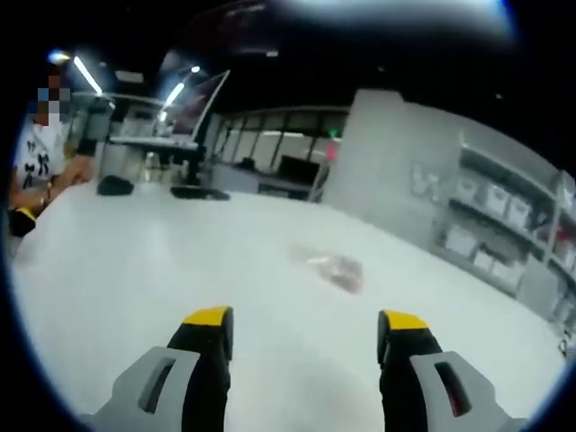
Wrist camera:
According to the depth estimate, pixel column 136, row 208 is 25.0 centimeters from the camera.
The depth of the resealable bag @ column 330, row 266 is 28.2 centimeters.
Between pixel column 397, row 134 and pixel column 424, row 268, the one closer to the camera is pixel column 424, row 268.
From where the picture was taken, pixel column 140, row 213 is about 24.0 centimeters away.
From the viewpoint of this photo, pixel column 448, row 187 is 211.2 centimeters away.
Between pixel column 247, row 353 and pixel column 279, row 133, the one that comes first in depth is pixel column 247, row 353.
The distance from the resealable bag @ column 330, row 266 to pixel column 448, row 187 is 288.3 centimeters.
